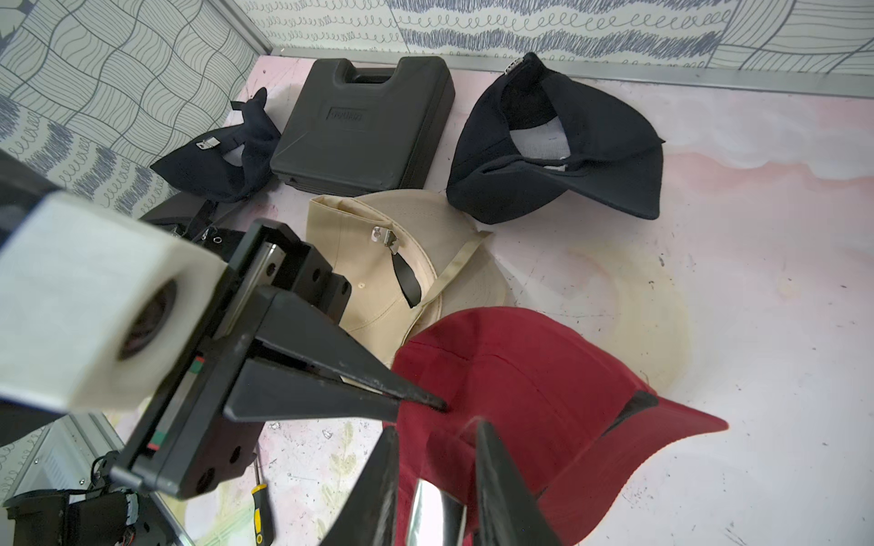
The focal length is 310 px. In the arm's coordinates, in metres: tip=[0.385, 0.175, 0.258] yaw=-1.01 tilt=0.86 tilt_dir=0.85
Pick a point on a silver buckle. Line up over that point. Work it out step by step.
Silver buckle: pixel (435, 511)
Where the gripper would land: (436, 440)
Offset right in the image: about 0.002 m
Offset up in the image: about -0.016 m
Image right, in the arm's axes = (cos(yaw), sin(yaw)) = (cos(-1.01), sin(-1.01)) = (0.532, -0.847)
Image up, in the arm's axes = (-sin(yaw), cos(yaw)) = (0.847, 0.532)
Move = offset right * image right + offset up * image up = 0.002 * (0.532, -0.847) + (-0.016) * (0.847, 0.532) = (-0.012, -0.010) m
Goal = tip + move = (0.385, 0.175) + (-0.012, -0.010) = (0.373, 0.165) m
Length of the move = sqrt((-0.012)^2 + (-0.010)^2) = 0.016 m
Lined up before the move (within 0.02 m)? 0.016 < 0.02, so yes
